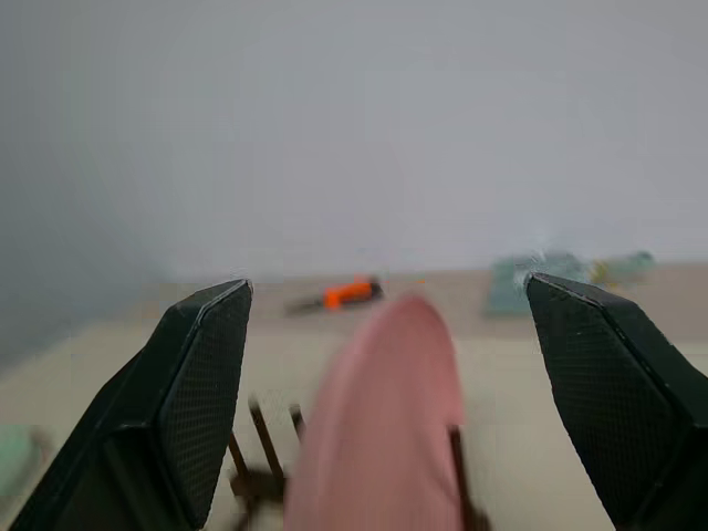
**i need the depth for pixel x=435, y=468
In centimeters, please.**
25.3 centimeters from the camera.

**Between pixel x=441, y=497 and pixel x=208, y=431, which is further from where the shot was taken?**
Farther: pixel x=441, y=497

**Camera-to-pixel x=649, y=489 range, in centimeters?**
Estimated at 6.3 centimeters.

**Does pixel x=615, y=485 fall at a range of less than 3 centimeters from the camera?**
No

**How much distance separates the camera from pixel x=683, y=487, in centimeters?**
5.9 centimeters, roughly.

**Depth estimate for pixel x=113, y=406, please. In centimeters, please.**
I'd say 5.9 centimeters.

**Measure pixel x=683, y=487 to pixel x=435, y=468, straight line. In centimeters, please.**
Estimated: 21.4 centimeters.

